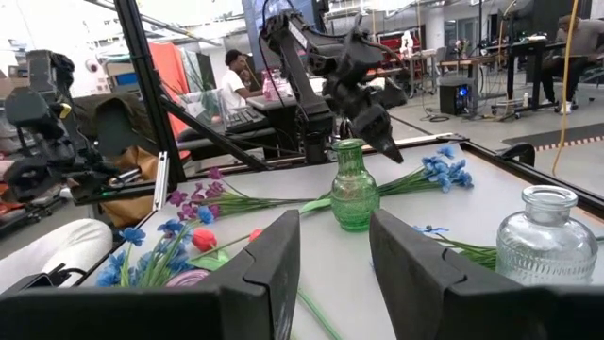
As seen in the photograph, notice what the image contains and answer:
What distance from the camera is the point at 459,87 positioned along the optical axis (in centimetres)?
452.6

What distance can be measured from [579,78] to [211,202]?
5.321 meters

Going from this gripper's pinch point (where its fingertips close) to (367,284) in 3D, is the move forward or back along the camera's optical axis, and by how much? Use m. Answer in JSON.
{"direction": "forward", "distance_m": 0.248}

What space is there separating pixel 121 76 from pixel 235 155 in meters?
5.122

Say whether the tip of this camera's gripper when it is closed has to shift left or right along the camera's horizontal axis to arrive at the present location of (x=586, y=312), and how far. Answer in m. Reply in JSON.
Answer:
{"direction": "right", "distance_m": 0.022}

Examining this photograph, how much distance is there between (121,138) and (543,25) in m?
5.144

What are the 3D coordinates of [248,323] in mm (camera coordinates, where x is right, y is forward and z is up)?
(-10, 55, -27)

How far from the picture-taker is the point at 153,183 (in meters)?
0.839

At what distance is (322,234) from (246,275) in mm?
420

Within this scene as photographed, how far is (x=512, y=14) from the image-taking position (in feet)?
13.684

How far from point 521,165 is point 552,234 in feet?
1.439

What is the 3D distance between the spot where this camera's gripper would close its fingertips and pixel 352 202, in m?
0.349

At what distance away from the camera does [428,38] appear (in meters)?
4.892

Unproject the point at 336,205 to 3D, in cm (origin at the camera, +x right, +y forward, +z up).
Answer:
(4.5, 46.8, -5.0)

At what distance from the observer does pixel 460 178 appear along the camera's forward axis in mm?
562

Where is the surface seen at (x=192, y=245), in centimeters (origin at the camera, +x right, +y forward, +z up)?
(-19.2, 50.9, -12.1)

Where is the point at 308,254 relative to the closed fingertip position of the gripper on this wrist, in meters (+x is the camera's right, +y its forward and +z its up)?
(-0.009, 0.323, -0.097)

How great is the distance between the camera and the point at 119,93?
1618mm

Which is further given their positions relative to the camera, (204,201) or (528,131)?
(528,131)

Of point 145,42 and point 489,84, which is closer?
point 145,42

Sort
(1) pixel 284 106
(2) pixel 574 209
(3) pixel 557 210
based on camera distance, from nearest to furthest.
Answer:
(3) pixel 557 210 → (2) pixel 574 209 → (1) pixel 284 106

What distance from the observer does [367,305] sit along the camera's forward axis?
1.075 feet

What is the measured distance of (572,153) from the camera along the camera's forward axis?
108.06 inches

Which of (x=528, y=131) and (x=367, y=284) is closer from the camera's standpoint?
(x=367, y=284)

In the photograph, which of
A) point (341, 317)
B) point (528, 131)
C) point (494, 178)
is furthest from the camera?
point (528, 131)

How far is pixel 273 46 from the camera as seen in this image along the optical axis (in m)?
0.766

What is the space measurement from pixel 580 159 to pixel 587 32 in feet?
7.376
